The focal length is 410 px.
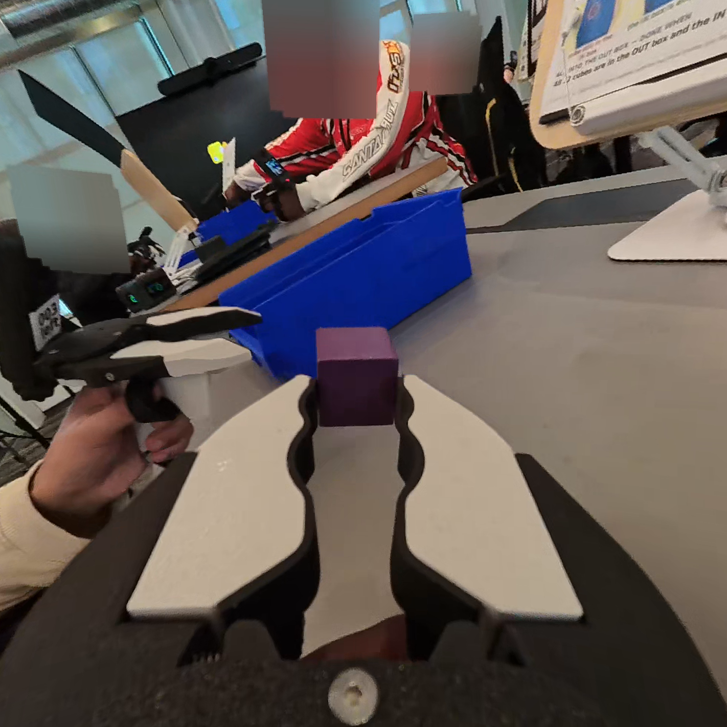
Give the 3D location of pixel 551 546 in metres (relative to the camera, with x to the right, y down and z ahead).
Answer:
(0.033, 0.033, 0.069)

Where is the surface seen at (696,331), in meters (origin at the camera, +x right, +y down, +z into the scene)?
(0.219, -0.019, 0.279)

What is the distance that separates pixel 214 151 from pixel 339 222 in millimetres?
3439

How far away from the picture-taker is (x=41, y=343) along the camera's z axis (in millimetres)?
295

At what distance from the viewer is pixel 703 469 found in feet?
0.628

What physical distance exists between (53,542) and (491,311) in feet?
1.461

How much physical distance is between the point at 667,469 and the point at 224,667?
0.226 m

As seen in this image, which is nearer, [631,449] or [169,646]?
[169,646]

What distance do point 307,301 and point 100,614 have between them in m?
0.393

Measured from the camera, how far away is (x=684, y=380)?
0.803ft

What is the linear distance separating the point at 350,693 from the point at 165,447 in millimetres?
334

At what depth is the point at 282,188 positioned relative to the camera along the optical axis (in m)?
1.181

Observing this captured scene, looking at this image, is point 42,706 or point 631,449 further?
point 631,449

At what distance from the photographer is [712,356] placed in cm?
25.3

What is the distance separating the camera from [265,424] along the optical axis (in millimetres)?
100

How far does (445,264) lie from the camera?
1.687 ft

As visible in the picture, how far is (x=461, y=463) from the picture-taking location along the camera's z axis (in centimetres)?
8.9

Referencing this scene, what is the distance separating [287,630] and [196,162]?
4.177 metres

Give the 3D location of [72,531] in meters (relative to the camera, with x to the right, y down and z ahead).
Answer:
(-0.246, 0.144, 0.329)

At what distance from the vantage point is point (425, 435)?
0.321 feet
